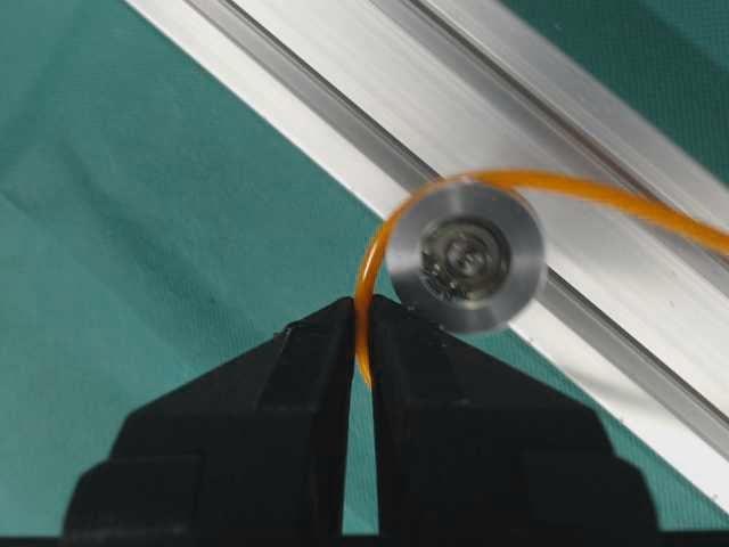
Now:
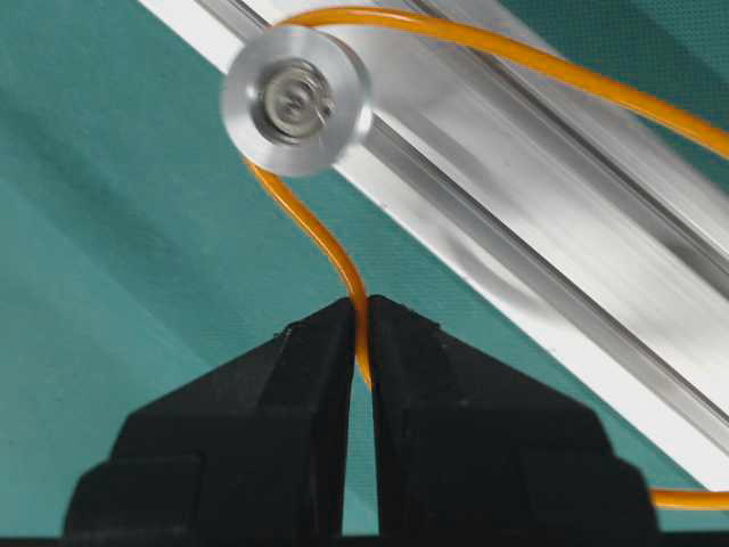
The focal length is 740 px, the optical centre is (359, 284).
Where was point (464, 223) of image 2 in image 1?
[616, 359]
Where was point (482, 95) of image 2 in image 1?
[642, 229]
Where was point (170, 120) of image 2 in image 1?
[284, 231]
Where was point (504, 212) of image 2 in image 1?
[661, 350]
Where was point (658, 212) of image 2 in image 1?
out of view
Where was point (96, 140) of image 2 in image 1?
[204, 250]
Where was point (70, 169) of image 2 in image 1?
[175, 277]
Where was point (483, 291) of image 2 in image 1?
[636, 430]
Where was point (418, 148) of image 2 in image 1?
[569, 281]
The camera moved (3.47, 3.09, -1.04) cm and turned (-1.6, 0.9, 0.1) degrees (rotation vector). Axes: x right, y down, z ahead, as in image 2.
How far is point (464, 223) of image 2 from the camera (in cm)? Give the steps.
Match in image 1: (616, 359)
Lens distortion: small
With the camera's turn undone = (616, 359) rotated by (1.6, -0.9, -0.1) degrees = (603, 337)
Parallax in x = 603 - 464 = 139 px
Pixels from centre = 603 - 359 = 244 px
Depth = (focal length * move right - pixels from centre * move ahead) / parallax = (740 * 3.47 - 244 * (-1.04)) / 139 = (2567.8 - (-253.76)) / 139 = 2821.56 / 139 = 20.3 cm
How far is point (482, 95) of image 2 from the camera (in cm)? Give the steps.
Match in image 1: (642, 229)
Lens distortion: small
With the camera's turn undone = (642, 229) rotated by (1.6, -0.9, -0.1) degrees = (629, 208)
Parallax in x = 629 - 482 = 147 px
Pixels from centre = 629 - 359 = 270 px
Depth = (focal length * move right - pixels from centre * move ahead) / parallax = (740 * 3.47 - 270 * (-1.04)) / 147 = (2567.8 - (-280.8)) / 147 = 2848.6 / 147 = 19.4 cm
